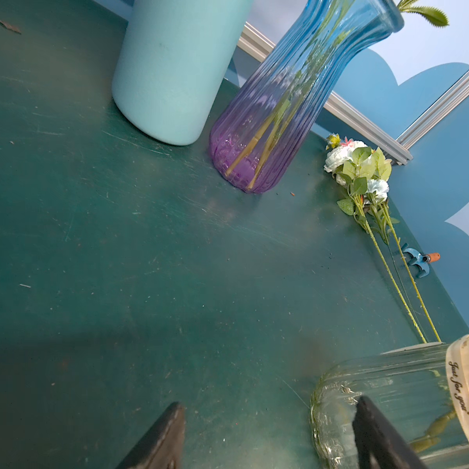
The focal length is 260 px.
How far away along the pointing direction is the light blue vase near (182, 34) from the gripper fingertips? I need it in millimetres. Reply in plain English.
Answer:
Ignoring sideways offset, the light blue vase near (182, 34) is ahead of the fingertips along the tool axis by 205 millimetres.
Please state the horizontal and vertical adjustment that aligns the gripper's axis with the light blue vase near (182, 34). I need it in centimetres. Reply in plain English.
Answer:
To center the light blue vase near (182, 34) on the tool axis, the gripper moves 7.2 centimetres left and 13.9 centimetres up.
